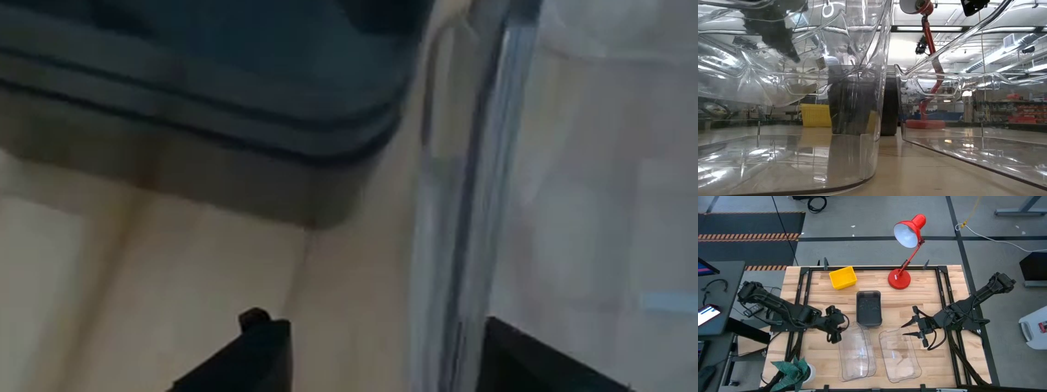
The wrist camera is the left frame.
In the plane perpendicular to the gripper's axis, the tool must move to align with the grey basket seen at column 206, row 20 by 7.5 centimetres to the left and 6.0 centimetres up.
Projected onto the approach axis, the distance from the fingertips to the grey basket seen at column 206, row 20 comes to 21.5 centimetres.
